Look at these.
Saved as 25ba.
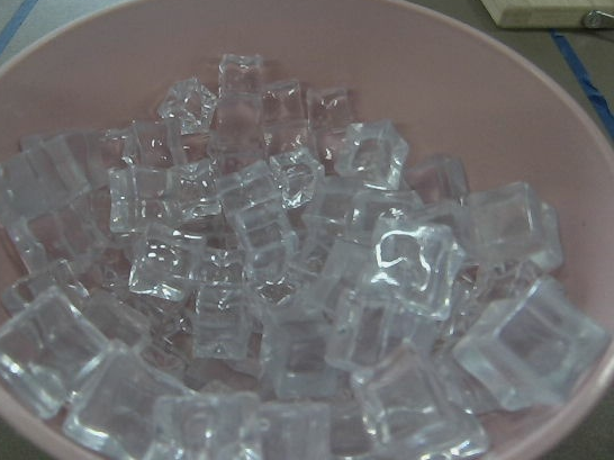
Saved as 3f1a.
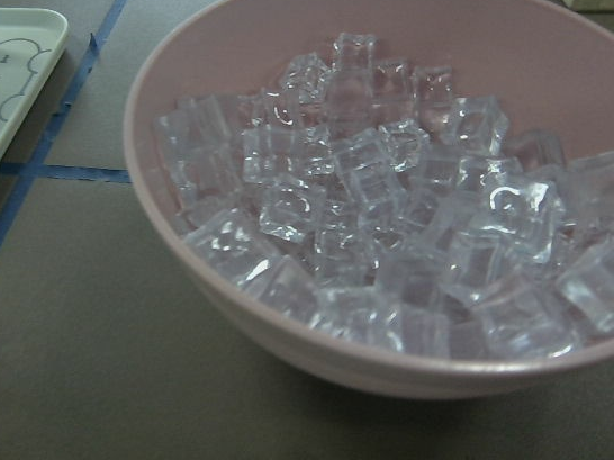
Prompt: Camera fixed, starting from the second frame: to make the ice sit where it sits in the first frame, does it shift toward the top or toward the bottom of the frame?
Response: toward the bottom

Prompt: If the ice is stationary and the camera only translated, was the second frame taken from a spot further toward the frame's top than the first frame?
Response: no

